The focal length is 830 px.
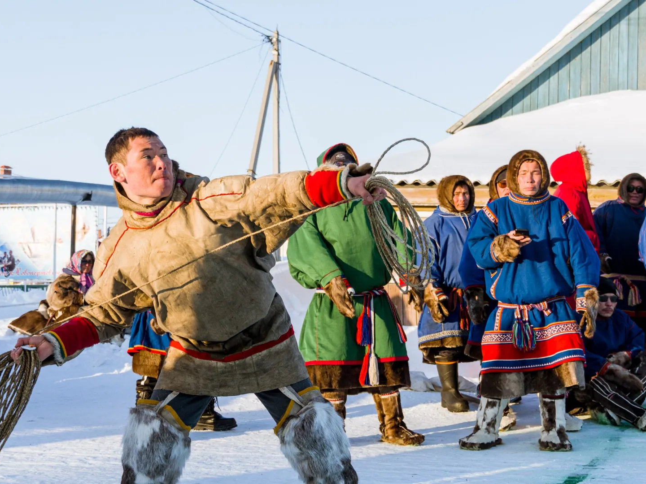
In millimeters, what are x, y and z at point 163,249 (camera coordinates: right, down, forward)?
(-567, 28, 2962)

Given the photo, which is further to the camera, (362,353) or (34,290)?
(34,290)

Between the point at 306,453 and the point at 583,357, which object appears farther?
the point at 583,357

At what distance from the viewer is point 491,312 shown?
5021 mm

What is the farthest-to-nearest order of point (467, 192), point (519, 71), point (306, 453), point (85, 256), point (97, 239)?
1. point (97, 239)
2. point (519, 71)
3. point (85, 256)
4. point (467, 192)
5. point (306, 453)

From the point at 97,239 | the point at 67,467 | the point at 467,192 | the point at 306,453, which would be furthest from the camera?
the point at 97,239

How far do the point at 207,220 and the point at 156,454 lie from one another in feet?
2.81

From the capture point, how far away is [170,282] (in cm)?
298

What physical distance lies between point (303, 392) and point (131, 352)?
7.64ft

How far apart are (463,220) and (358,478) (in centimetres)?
280

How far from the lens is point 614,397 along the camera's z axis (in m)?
5.05

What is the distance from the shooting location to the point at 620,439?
15.5ft

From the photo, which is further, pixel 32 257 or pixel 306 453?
pixel 32 257

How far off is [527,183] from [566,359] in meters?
0.98

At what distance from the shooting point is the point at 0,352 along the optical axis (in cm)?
798

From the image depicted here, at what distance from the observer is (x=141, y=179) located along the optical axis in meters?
2.94

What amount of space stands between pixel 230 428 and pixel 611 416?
7.81 feet

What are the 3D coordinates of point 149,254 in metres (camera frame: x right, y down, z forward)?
(-0.62, 0.04, 2.99)

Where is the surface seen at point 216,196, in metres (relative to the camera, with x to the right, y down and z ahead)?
(-0.37, -0.16, 2.90)

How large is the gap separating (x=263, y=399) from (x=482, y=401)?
6.05 ft

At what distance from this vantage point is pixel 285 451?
3020 millimetres

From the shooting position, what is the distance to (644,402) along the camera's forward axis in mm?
5986

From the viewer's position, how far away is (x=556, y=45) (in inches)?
466
